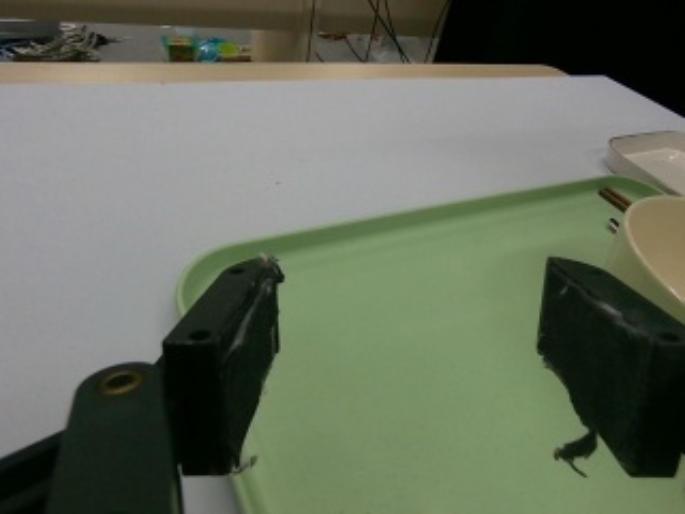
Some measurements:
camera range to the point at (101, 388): 7 cm
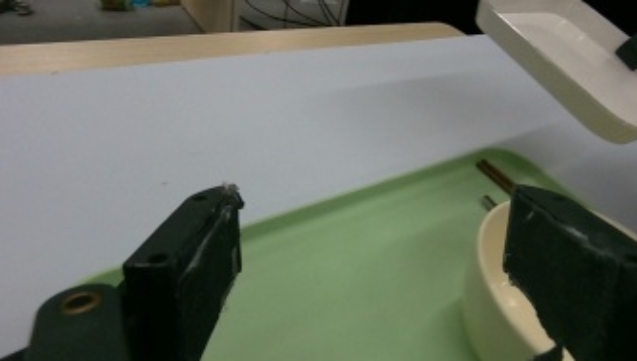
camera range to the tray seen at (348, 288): 25 cm
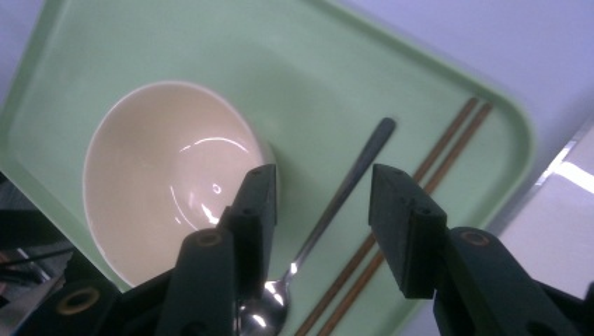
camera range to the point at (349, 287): 19 cm
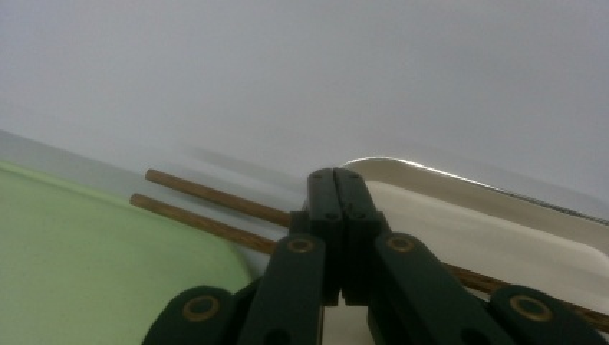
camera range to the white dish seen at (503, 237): 13 cm
